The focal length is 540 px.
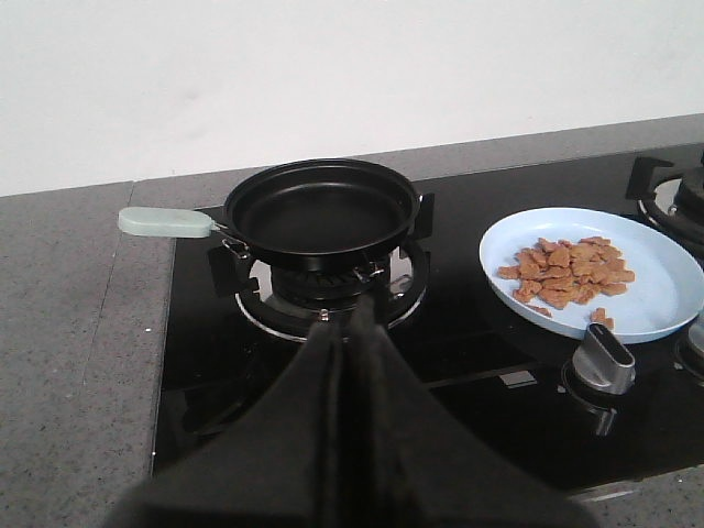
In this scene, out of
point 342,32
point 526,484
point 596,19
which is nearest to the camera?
point 526,484

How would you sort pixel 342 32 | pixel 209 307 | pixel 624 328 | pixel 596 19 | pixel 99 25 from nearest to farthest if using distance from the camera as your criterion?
pixel 624 328 → pixel 209 307 → pixel 99 25 → pixel 342 32 → pixel 596 19

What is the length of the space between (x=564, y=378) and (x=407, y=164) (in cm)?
38.7

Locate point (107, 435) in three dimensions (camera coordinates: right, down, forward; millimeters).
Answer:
(-169, 135, 375)

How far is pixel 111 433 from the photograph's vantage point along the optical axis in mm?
376

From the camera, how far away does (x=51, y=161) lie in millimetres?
658

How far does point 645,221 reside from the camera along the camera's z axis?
0.574 metres

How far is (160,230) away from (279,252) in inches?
3.33

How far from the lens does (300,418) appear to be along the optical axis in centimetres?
7.8

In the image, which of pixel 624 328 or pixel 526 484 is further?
pixel 624 328

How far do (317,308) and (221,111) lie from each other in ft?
1.104

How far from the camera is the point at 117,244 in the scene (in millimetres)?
572

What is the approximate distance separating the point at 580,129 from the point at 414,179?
0.293 m

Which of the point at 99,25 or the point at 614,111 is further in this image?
the point at 614,111

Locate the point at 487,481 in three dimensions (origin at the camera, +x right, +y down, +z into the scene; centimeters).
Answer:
(1.5, 2.7, 6.2)

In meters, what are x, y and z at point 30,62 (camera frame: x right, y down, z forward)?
(-0.351, -0.193, 0.591)

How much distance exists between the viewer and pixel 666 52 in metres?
0.763

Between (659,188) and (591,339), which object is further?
(659,188)

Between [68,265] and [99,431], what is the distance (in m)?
0.226

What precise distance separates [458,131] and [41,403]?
588 millimetres

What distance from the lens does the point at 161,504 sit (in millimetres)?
53

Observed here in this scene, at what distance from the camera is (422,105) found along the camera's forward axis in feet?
2.379

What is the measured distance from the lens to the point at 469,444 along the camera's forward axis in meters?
0.071
